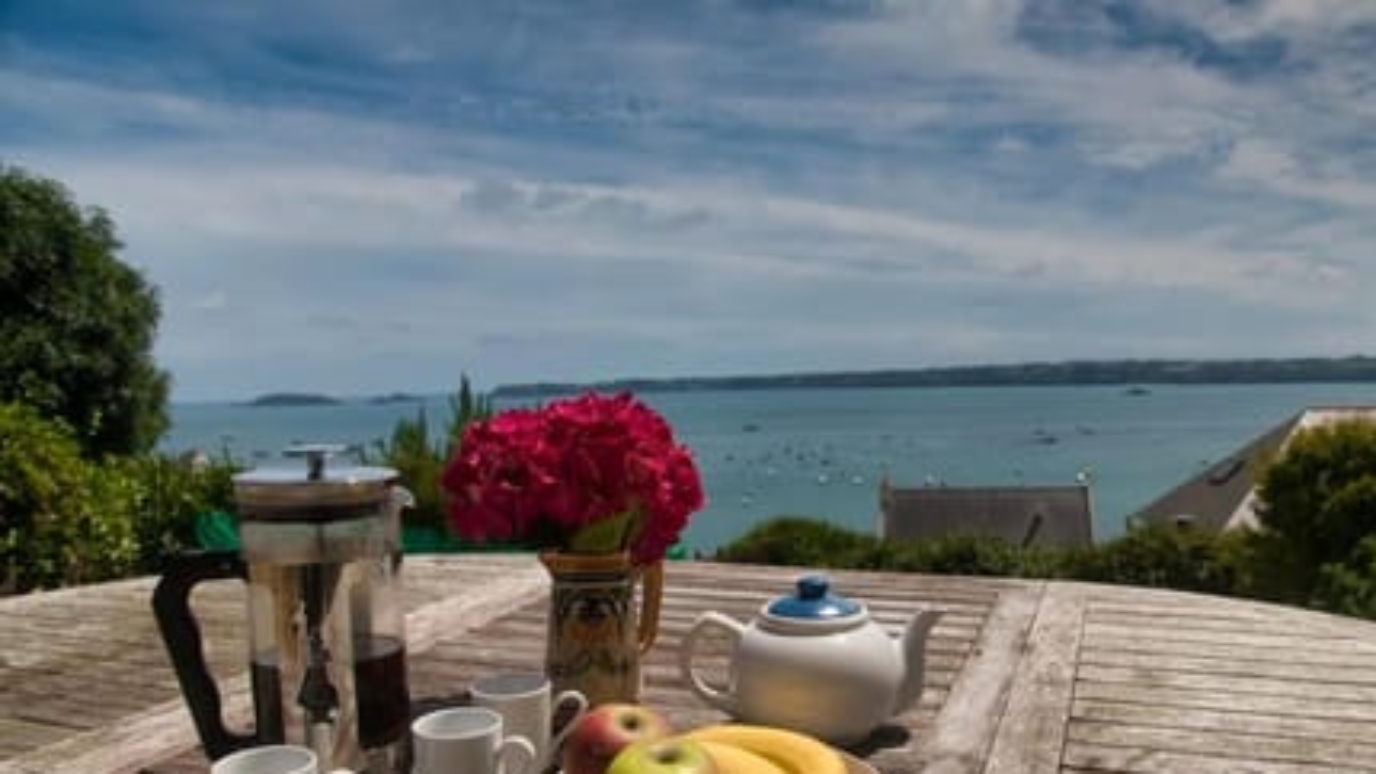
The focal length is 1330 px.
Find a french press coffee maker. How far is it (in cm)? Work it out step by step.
Position in the image: (308, 615)
Opposite edges: (299, 449), (321, 769)
Size in the image = sqrt((321 - 299)**2 + (769 - 449)**2) = 321 px
Real size ~ 21.3 cm
Depth = focal length * real size / size in the image = 1330 * 21.3 / 321 = 88.3 cm
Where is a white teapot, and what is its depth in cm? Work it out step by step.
Position in the image: (814, 663)
Opposite edges: (680, 660), (920, 666)
Size in the image = sqrt((920 - 680)**2 + (666 - 660)**2) = 240 px
Real size ~ 18.4 cm
Depth = focal length * real size / size in the image = 1330 * 18.4 / 240 = 102.0 cm
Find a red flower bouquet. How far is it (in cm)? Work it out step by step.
Position in the image: (574, 478)
Opposite edges: (443, 474), (699, 481)
Size in the image = sqrt((699 - 443)**2 + (481 - 474)**2) = 256 px
Real size ~ 19.0 cm
Depth = focal length * real size / size in the image = 1330 * 19.0 / 256 = 98.7 cm
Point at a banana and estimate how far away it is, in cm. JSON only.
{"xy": [798, 762], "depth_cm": 90.1}
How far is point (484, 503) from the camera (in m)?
0.98
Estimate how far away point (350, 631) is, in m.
0.91
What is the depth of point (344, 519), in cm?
88.0
